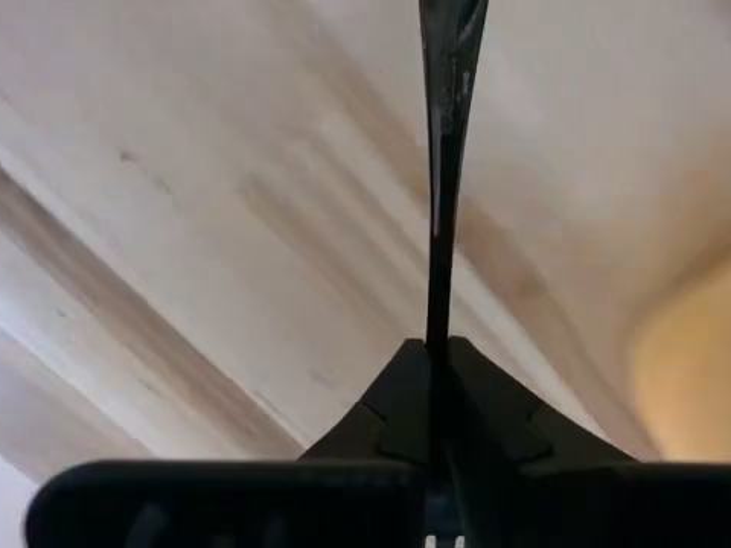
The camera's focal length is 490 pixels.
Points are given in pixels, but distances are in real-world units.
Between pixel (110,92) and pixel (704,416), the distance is 21 cm.
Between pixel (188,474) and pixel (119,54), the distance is 14 cm.
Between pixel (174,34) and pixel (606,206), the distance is 13 cm.
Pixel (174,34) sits 13 cm from the camera.
